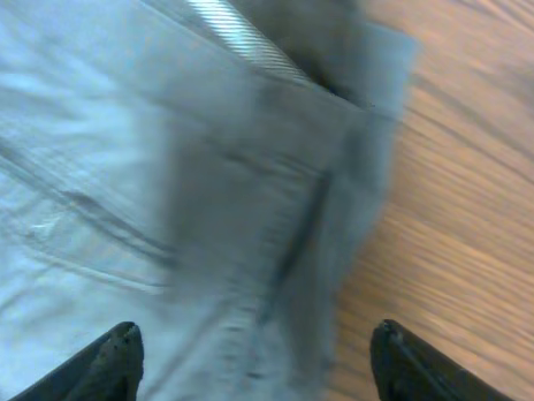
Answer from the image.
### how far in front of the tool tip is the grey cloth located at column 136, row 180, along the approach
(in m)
0.099 m.

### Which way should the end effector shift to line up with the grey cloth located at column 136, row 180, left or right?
Left.

